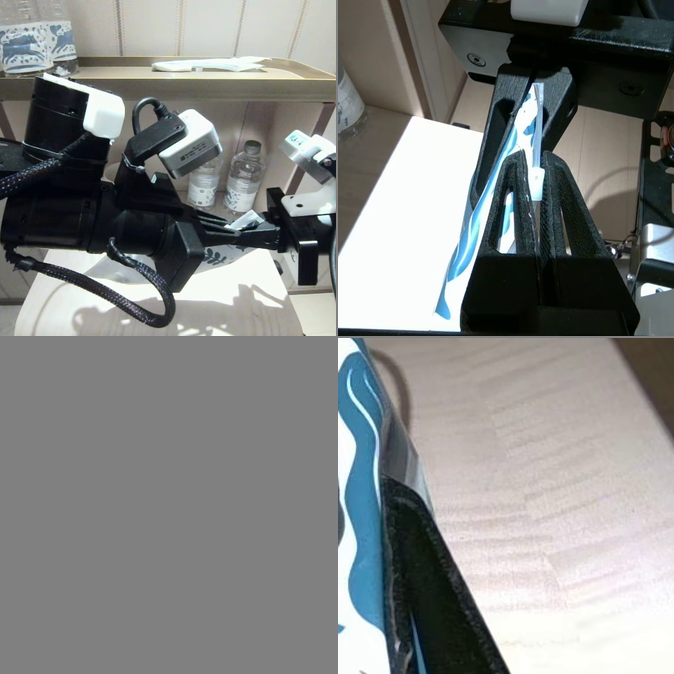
Next, the distance between pixel (x=662, y=564) and pixel (x=660, y=460). Give it in m. Return JSON.

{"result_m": 0.057}

Give the depth of pixel (x=671, y=453) relative to the camera. Give it in m. Return JSON.

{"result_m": 0.378}

Tell me the distance from the camera to pixel (x=660, y=460). Give it in m. Return JSON.

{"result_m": 0.376}

Estimate depth: pixel (x=573, y=568). Give it in m. Return JSON.

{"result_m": 0.340}

What's the z-distance of pixel (x=650, y=662) from the camera in m? Return JSON.

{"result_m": 0.316}

i need the depth for pixel (x=517, y=542)
Give it in m. Return JSON.

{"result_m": 0.345}

Checking: how far is pixel (x=662, y=564) from my camera right now in m? Return JSON.

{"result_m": 0.343}

